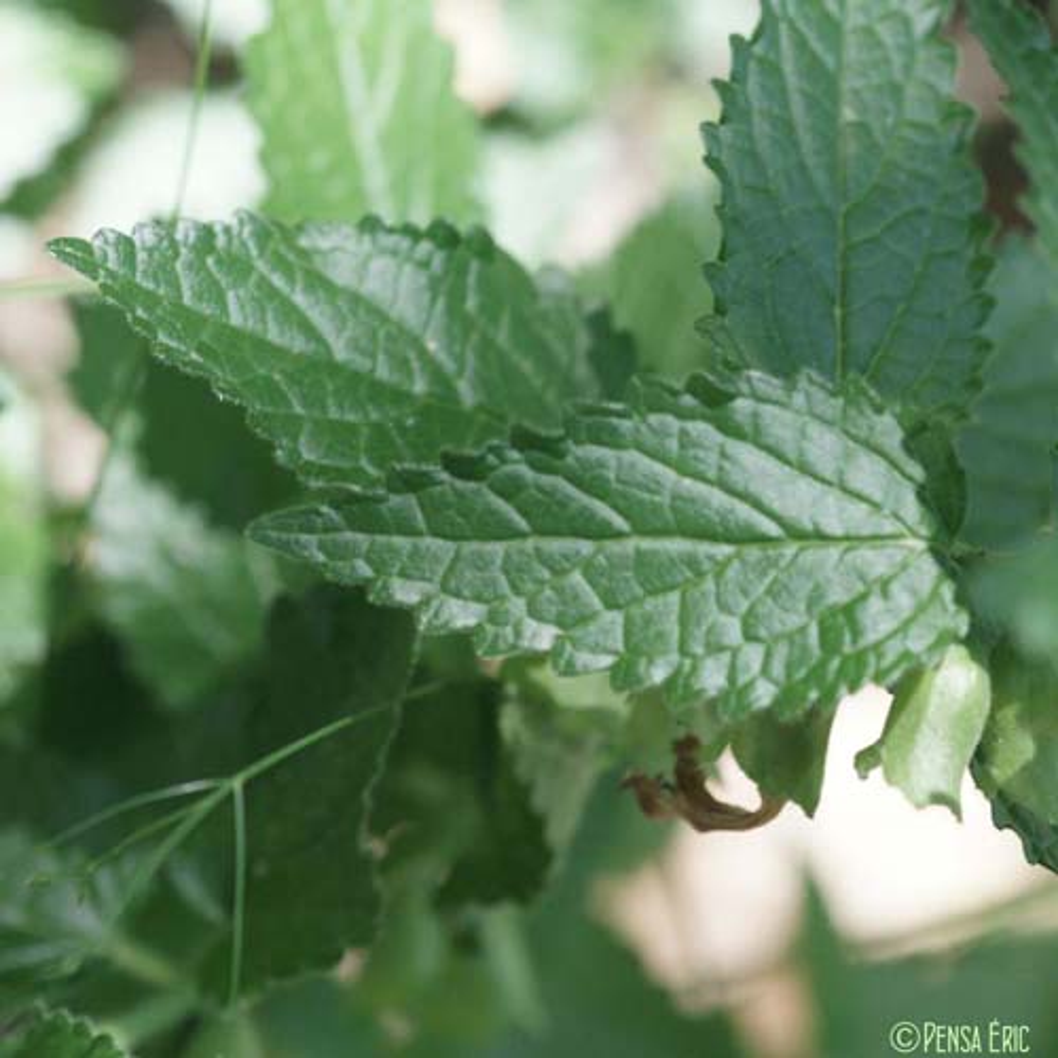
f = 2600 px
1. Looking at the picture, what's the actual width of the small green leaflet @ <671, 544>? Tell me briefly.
It measures about 2.0cm.
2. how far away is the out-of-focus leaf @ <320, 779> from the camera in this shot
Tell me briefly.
That's 20.3cm.
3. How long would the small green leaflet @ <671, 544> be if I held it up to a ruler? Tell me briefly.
Estimated 4.6cm.
